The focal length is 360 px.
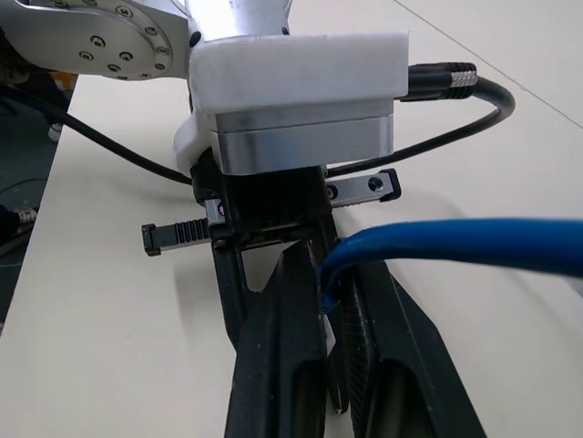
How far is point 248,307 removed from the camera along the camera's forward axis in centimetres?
13.1

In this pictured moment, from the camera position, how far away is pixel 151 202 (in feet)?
0.703

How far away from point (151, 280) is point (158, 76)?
0.102 meters

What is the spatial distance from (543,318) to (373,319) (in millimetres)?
156

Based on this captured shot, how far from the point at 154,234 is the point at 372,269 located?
10.2 cm

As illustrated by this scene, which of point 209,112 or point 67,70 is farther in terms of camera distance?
point 67,70

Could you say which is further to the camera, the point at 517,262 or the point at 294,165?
the point at 294,165

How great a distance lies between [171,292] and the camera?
17.8 cm

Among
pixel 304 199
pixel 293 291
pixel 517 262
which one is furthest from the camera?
pixel 304 199

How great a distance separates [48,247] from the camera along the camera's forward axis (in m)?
0.196

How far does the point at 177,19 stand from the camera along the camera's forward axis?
14.5cm

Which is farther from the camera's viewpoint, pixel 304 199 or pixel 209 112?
pixel 304 199

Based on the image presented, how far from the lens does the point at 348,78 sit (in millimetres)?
77

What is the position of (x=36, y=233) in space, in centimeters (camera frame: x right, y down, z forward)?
(-14.2, 0.8, 20.2)

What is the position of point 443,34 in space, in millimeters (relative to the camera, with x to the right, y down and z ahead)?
(172, -204, 394)

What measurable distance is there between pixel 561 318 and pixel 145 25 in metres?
0.233

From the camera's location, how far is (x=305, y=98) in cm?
7.6

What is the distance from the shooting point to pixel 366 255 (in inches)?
2.52

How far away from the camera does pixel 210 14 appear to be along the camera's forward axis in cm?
13.2

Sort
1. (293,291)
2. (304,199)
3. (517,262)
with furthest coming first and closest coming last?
(304,199) > (293,291) > (517,262)

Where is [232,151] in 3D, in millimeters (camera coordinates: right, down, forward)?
(-12, -15, 81)

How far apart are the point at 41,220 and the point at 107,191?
0.039m

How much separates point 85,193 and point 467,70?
214 mm
